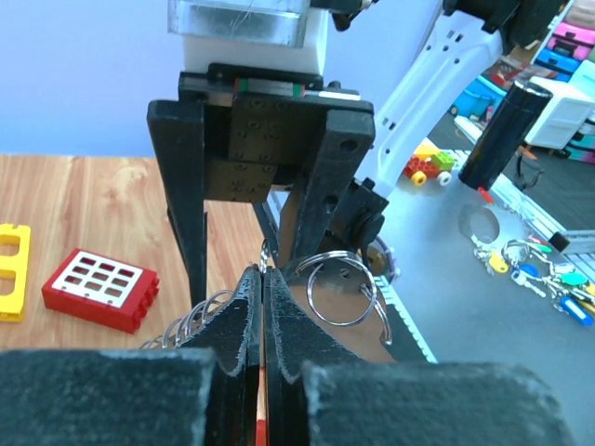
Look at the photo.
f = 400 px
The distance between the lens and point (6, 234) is 44 cm.
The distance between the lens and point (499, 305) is 59 cm.
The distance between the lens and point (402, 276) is 58 cm.
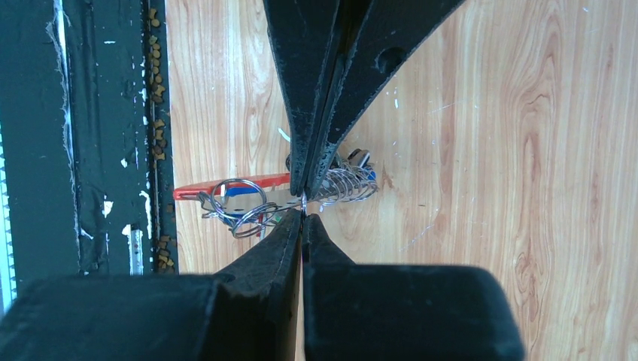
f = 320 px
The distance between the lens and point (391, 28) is 8 cm.
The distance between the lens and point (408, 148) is 32 cm.
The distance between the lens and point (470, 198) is 33 cm.
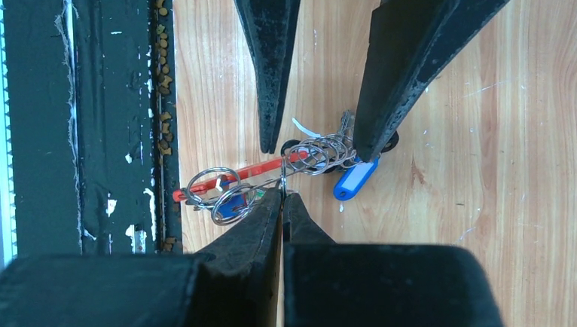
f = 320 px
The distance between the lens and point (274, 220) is 11 cm.
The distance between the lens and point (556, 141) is 27 cm.
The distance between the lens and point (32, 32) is 27 cm.
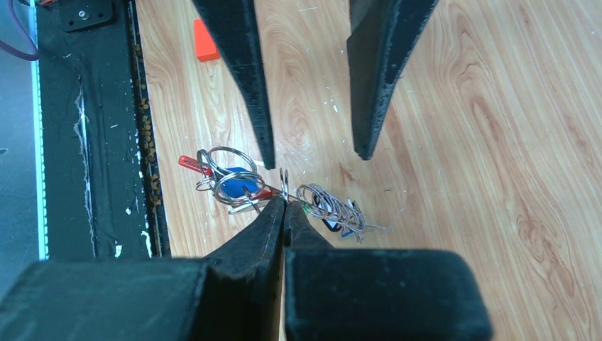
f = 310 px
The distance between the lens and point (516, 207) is 30 cm.
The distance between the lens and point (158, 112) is 36 cm.
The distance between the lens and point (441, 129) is 32 cm.
